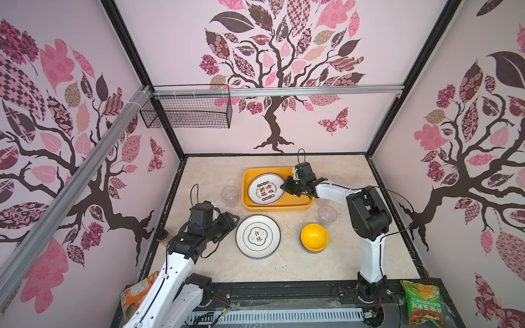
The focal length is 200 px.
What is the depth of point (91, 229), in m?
0.641
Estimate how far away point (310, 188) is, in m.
0.763
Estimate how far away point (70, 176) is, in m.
0.570
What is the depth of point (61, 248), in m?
0.548
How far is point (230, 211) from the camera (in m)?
0.993
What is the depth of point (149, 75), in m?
0.888
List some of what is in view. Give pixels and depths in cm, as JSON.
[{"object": "yellow upturned bowl", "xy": [314, 238], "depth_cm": 87.3}, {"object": "black base rail", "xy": [341, 294], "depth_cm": 75.4}, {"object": "black wire basket", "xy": [159, 112], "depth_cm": 98.8}, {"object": "white vented strip", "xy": [188, 317], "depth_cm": 72.1}, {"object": "green snack bag", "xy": [424, 305], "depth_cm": 70.2}]
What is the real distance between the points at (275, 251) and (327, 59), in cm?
85.3
